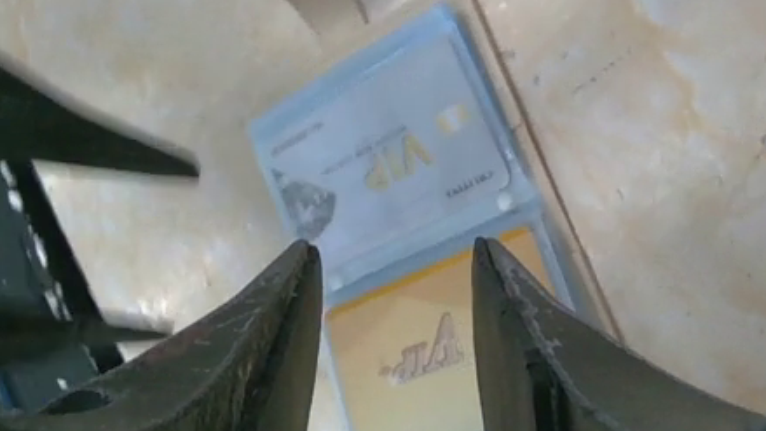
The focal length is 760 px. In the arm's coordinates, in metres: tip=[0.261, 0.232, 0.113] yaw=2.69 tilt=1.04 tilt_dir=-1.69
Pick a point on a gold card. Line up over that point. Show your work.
Gold card: at (417, 365)
Where the gripper would land: (550, 243)
Offset right in the picture ≈ -0.044 m
Offset up in the picture ≈ -0.040 m
Picture right, in the arm's axes = (cos(yaw), sin(yaw)) = (cos(2.69), sin(2.69)) = (-0.900, 0.436)
Picture up, in the arm's axes = (-sin(yaw), cos(yaw)) = (-0.436, -0.900)
Move = offset right · picture right + offset up · picture up = -0.044 · (-0.900, 0.436) + (-0.040) · (-0.436, -0.900) = (0.057, 0.017) m
Goal = tip + move = (0.261, 0.232) + (0.057, 0.017) = (0.318, 0.249) m
Length of the move = √(0.057² + 0.017²) = 0.059 m
Lined up to begin with (within 0.02 m)? 0.059 ≥ 0.02, so no
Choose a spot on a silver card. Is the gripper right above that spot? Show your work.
Silver card: at (391, 156)
Where the gripper would land: (550, 243)
Offset right in the picture ≈ -0.055 m
Offset up in the picture ≈ 0.029 m
Picture right, in the arm's axes = (cos(yaw), sin(yaw)) = (cos(2.69), sin(2.69)) = (-0.900, 0.436)
Picture up, in the arm's axes = (-sin(yaw), cos(yaw)) = (-0.436, -0.900)
Move = offset right · picture right + offset up · picture up = -0.055 · (-0.900, 0.436) + 0.029 · (-0.436, -0.900) = (0.037, -0.050) m
Goal = tip + move = (0.261, 0.232) + (0.037, -0.050) = (0.298, 0.182) m
Length of the move = √(0.037² + (-0.050)²) = 0.062 m
Lined up (within 0.02 m)? 0.062 ≥ 0.02, so no
